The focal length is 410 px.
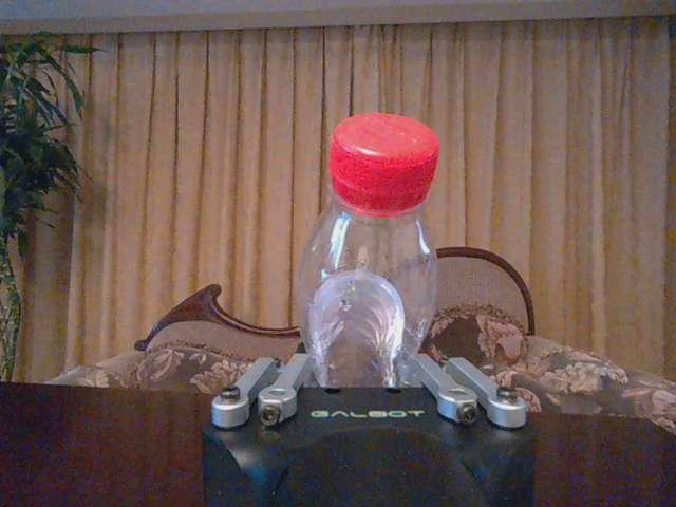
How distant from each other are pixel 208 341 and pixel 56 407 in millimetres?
1191

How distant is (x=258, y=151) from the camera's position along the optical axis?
234.7 centimetres

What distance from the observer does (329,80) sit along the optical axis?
231.9 centimetres

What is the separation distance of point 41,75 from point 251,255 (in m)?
1.536

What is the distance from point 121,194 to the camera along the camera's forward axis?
2429 millimetres

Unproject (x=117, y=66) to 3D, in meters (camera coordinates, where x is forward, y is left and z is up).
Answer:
(2.447, 1.292, 1.140)

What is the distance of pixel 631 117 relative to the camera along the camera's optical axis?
2.203m

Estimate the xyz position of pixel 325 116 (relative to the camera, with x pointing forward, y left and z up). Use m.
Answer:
(2.317, 0.045, 0.785)

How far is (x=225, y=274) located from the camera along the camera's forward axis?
2349 mm

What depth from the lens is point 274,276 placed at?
2.330 metres

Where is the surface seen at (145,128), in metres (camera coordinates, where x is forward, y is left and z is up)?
(2.422, 1.113, 0.757)

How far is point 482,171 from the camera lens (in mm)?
2260

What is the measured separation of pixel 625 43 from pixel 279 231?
2140mm

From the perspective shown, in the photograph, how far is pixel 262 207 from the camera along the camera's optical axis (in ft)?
7.686

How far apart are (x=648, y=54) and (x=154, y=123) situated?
9.070ft

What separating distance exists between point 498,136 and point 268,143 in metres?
1.273

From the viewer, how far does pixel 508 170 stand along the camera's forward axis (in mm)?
2249

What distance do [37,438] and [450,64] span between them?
244.8 centimetres
